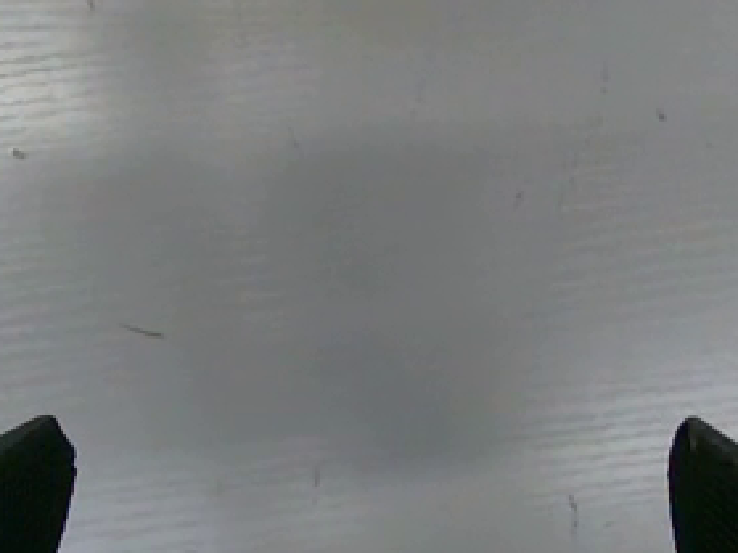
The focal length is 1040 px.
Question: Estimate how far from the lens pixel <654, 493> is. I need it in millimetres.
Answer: Estimated at 334 mm.

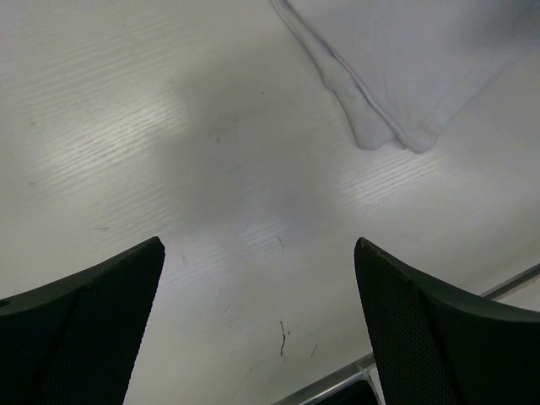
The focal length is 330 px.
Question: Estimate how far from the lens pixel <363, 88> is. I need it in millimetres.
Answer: Estimated at 268 mm.

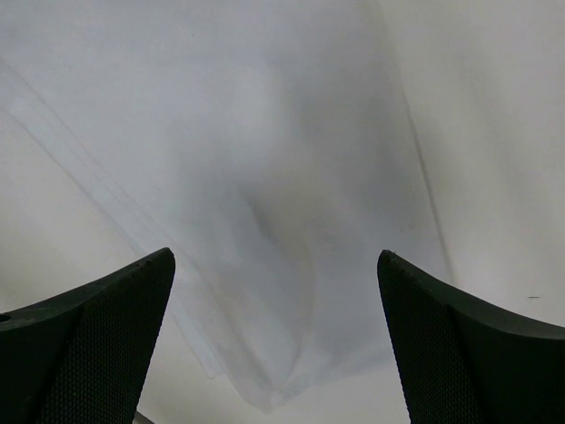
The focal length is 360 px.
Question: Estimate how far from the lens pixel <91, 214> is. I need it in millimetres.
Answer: Estimated at 229 mm.

